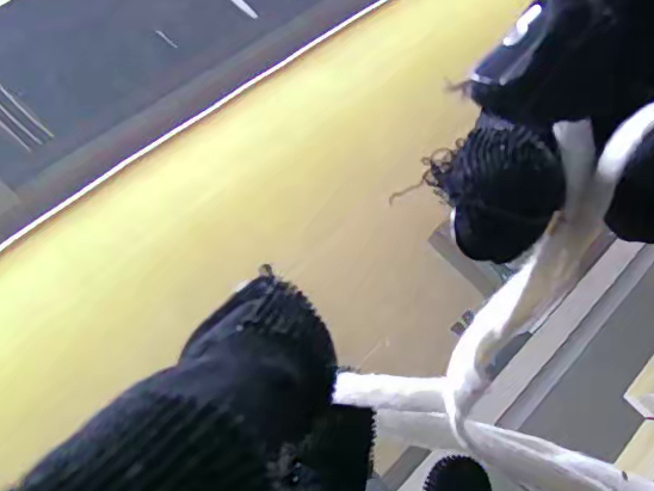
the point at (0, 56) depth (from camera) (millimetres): 638
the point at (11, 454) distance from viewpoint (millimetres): 492
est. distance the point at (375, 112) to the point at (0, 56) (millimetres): 331
